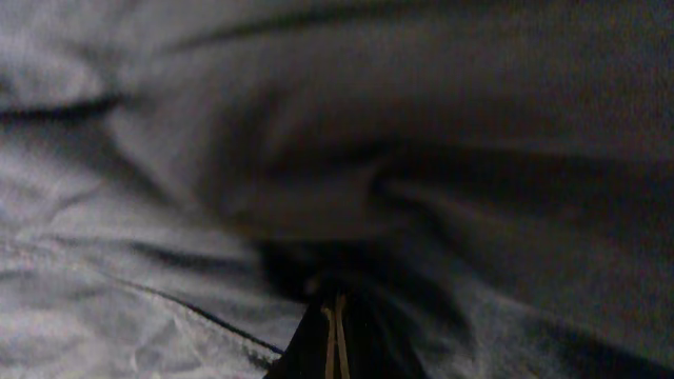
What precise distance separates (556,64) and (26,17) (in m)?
0.13

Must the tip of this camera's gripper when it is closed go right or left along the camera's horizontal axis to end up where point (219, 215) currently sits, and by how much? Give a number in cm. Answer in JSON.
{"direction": "left", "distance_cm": 3.1}

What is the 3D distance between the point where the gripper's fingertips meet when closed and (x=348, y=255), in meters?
0.02

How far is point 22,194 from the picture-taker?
3.97 inches

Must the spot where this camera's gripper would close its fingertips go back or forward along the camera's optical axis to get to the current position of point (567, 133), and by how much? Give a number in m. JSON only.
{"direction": "back", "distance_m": 0.017}

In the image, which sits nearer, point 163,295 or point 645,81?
point 645,81

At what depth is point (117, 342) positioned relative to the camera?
4.48 inches

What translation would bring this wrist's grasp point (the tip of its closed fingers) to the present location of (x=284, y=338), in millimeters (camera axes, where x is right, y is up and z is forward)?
(-15, -11, 9)

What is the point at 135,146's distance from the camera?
3.70 inches

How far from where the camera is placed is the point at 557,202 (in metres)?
0.08

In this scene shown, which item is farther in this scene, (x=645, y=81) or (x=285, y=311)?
(x=285, y=311)

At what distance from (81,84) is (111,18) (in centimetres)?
2.1

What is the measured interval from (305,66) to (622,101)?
0.07m

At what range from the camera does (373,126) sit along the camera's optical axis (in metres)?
0.08

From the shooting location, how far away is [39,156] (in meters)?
0.10

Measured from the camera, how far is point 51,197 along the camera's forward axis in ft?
0.33

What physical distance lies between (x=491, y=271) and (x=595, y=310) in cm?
2.8

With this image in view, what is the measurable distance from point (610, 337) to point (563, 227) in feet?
0.11

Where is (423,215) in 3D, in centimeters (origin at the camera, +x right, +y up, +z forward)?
(2.3, -0.7, 8.7)

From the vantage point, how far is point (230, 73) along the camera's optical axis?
0.09 metres

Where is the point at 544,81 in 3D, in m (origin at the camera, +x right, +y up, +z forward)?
(0.047, 0.024, 0.076)

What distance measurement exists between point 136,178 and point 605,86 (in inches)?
4.68

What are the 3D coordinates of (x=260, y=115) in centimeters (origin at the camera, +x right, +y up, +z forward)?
(-1.9, 1.8, 8.7)

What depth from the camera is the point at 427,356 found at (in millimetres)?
97

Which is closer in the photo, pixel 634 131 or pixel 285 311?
pixel 634 131
